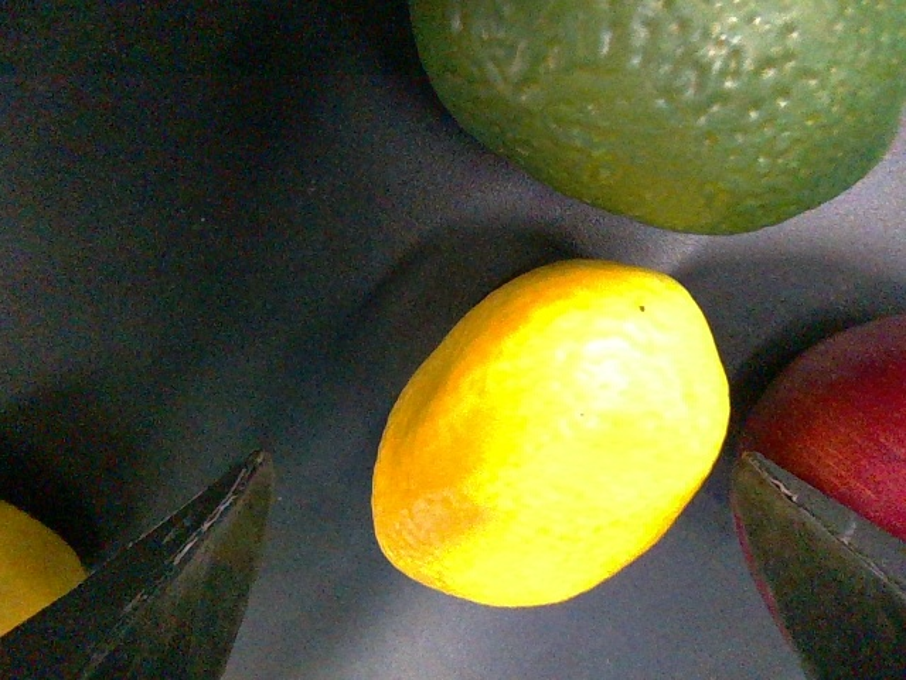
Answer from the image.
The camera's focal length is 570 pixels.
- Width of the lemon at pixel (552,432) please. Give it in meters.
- approx. 0.076 m
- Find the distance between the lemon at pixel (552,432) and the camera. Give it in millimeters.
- approx. 94 mm
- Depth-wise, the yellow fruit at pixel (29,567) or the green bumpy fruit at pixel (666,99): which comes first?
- the green bumpy fruit
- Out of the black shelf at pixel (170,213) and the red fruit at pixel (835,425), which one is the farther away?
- the black shelf
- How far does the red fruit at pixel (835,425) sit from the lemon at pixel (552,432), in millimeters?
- approx. 49 mm
